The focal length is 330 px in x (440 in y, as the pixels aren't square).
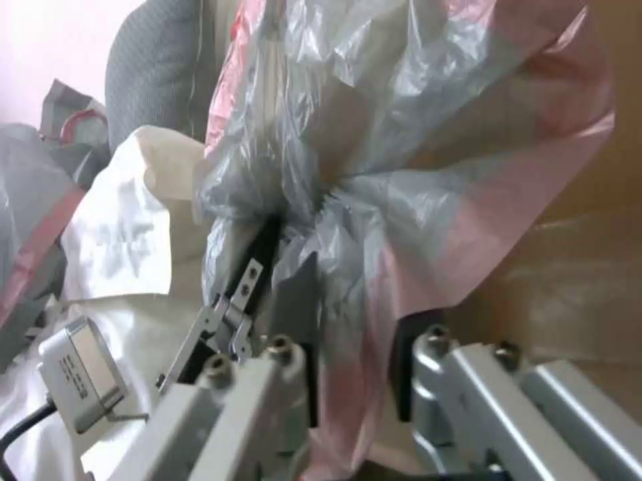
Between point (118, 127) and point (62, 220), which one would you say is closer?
point (62, 220)

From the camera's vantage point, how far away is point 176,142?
0.381 m

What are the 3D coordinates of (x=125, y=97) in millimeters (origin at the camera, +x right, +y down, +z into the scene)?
(-375, -208, 616)

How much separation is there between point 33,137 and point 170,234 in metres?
0.300

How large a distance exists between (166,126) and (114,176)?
0.239 meters

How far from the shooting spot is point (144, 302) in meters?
0.401

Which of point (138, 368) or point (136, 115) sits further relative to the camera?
point (136, 115)

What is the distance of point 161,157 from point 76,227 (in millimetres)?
151

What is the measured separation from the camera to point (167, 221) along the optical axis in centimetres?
32.9

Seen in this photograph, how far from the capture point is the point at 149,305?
15.84 inches

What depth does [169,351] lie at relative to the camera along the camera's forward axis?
1.320 feet

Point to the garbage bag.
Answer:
[401,168]

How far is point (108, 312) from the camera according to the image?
0.390 meters

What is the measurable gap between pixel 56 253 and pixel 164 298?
0.508 feet

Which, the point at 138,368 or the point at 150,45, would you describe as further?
the point at 150,45

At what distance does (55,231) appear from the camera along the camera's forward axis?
0.412 m

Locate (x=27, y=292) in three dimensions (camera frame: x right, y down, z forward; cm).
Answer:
(-36.1, 4.7, 39.6)

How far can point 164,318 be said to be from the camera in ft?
1.335
